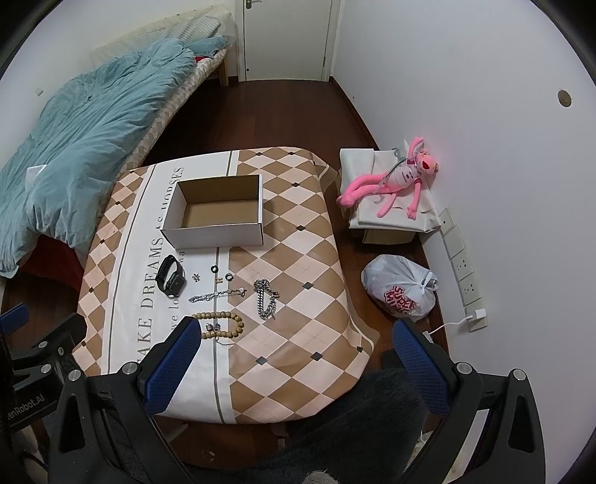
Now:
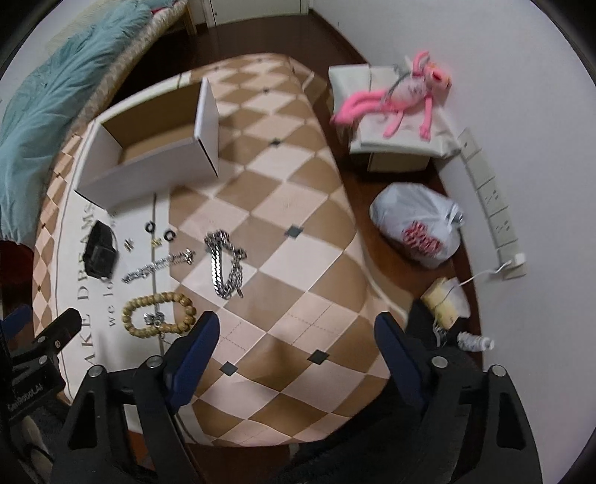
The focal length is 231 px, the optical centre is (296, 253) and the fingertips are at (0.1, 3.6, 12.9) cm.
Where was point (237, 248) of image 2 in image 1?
[274, 291]
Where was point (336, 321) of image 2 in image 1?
[328, 336]
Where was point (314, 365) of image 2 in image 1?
[314, 361]
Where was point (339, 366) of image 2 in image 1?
[329, 363]
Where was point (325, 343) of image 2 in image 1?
[321, 349]
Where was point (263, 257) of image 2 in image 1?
[289, 298]
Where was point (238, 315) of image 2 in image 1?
[271, 329]
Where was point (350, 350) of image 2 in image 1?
[335, 354]
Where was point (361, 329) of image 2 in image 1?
[342, 343]
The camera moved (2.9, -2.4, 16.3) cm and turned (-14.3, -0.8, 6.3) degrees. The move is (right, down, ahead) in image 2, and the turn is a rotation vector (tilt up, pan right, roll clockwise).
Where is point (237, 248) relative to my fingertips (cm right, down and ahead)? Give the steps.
Same point in image 1: (274, 291)
Lens distortion: small
With the camera's turn undone = (274, 291) rotated by (14.3, 0.8, -6.3) degrees = (279, 235)
Shift in x = 279 - 237 = 42 px
Pixels from centre = 279 - 296 = -17 px
Depth = (focal length · move right - pixels from centre · move ahead) / shift = (231 · 2.9 - (-17) · 16.3) / 42 = (669.9 - (-277.1)) / 42 = 947 / 42 = 22.5 cm
Right of the camera ≈ -5.9 cm
Down from the camera ≈ -0.5 cm
From the fingertips = (right, down, depth) - fingertips = (-5.9, -0.5, 22.5) - (0.1, 3.6, 12.9) = (-6.0, -4.1, 9.6) cm
If I closed now, would that point be between the fingertips? no
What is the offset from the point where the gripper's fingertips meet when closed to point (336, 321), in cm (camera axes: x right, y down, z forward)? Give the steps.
Same point in image 1: (328, 336)
Lens distortion: too large to triangulate
Depth by eye ≈ 19.4 cm
Right of the camera ≈ 3.6 cm
Down from the camera ≈ 6.0 cm
From the fingertips = (right, down, depth) - fingertips = (3.6, 6.0, 19.4) - (0.1, 3.6, 12.9) = (3.5, 2.4, 6.5) cm
If I closed now, would that point be between the fingertips? no
